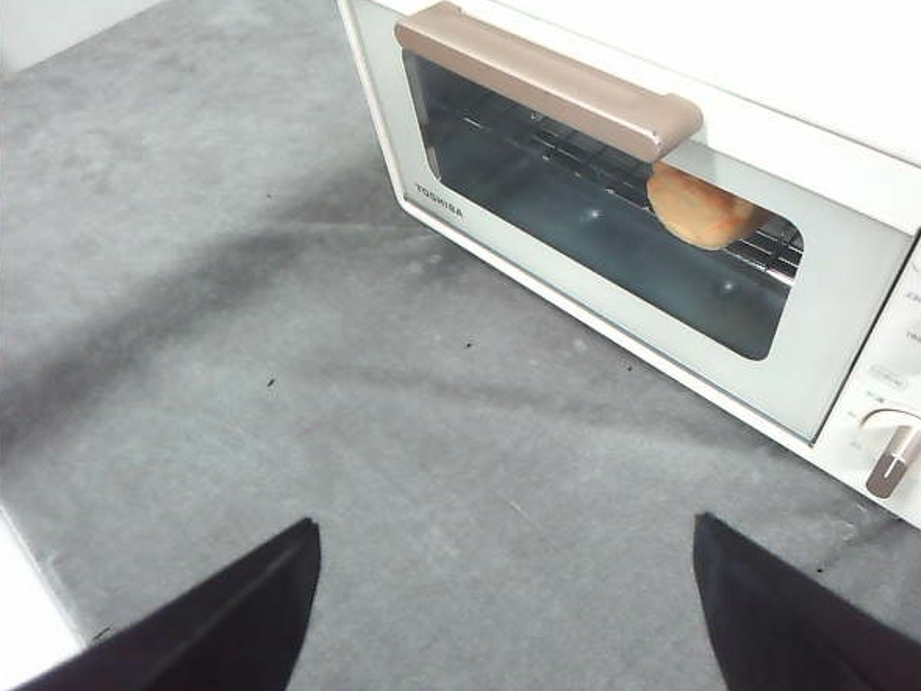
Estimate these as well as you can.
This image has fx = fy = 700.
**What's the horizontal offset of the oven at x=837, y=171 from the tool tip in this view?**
right 10.7 cm

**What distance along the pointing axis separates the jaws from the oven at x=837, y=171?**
13.3 cm

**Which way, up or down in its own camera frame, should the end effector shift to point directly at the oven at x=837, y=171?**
up

